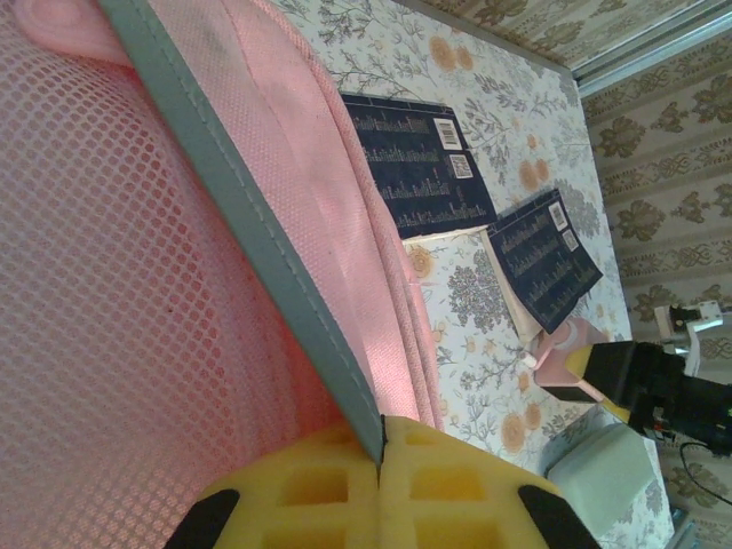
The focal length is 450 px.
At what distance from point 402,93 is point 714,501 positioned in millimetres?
757

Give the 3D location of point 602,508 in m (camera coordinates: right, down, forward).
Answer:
(0.239, 0.240, 0.453)

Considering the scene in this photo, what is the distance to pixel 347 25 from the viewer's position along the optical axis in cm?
39.4

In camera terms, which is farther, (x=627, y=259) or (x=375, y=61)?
(x=627, y=259)

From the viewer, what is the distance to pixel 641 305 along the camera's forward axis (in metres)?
0.729

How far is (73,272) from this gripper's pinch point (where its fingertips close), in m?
0.075

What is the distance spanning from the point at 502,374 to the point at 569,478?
0.407 feet

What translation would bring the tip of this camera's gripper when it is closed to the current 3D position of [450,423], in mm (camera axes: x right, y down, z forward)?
(69, 97, 299)

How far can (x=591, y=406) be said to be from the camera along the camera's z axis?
55.7cm

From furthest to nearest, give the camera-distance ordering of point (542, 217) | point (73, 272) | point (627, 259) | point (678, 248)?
point (627, 259), point (678, 248), point (542, 217), point (73, 272)

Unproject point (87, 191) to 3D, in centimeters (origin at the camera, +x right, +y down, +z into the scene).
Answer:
(-6.3, -1.9, 9.9)

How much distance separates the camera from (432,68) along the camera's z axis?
0.465m

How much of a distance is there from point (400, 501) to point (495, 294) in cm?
42.6

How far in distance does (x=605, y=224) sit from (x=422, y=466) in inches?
28.01

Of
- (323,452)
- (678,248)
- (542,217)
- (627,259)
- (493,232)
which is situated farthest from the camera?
(627,259)

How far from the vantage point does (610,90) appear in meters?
0.739

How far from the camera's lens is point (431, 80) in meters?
0.460

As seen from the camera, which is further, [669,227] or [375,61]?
[669,227]

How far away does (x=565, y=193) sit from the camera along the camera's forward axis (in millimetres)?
611

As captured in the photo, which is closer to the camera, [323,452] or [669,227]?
[323,452]

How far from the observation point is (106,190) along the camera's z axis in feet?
0.327

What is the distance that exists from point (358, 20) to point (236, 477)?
42.9 centimetres

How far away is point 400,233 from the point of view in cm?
36.6

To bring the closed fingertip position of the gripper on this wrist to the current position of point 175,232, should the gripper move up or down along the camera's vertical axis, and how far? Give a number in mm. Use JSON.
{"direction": "up", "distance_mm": 44}

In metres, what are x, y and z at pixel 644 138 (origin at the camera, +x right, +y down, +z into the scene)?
(0.440, -0.218, 0.706)

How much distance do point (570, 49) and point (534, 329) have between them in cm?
46.2

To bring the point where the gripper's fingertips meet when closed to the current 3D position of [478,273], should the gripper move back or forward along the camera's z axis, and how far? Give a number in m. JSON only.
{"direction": "forward", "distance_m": 0.361}
